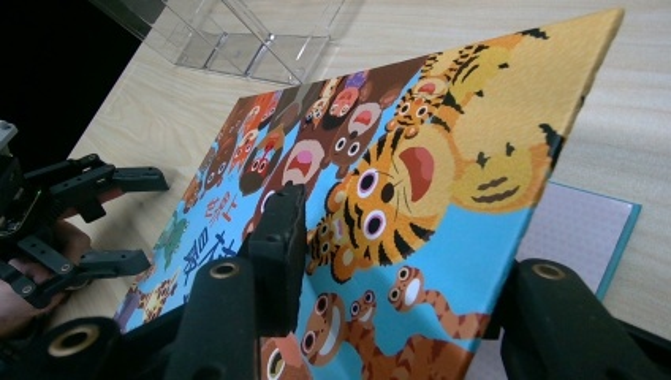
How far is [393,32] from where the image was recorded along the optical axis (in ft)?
0.773

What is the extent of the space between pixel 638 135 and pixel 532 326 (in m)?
0.128

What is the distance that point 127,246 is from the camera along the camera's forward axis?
31.6 cm

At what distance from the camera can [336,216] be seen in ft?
0.349

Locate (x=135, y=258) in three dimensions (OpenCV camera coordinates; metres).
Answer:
(-0.145, 0.049, 0.248)

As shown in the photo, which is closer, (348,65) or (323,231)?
(323,231)

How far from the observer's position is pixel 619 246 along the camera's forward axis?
0.428ft

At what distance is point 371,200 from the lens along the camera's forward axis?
0.312ft

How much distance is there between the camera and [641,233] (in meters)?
0.128

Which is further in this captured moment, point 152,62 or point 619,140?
point 152,62

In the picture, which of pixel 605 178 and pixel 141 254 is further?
pixel 141 254

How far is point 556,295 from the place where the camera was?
63 millimetres

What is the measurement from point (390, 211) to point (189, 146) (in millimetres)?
284

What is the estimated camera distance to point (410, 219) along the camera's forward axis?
0.081 meters

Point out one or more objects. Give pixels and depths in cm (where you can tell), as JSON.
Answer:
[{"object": "pale inner page", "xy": [578, 230], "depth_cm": 14.0}, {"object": "clear acrylic organiser", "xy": [239, 38]}]

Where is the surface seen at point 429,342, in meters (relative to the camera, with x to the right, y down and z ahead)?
(0.018, 0.028, 0.064)

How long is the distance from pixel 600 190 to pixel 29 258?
350mm
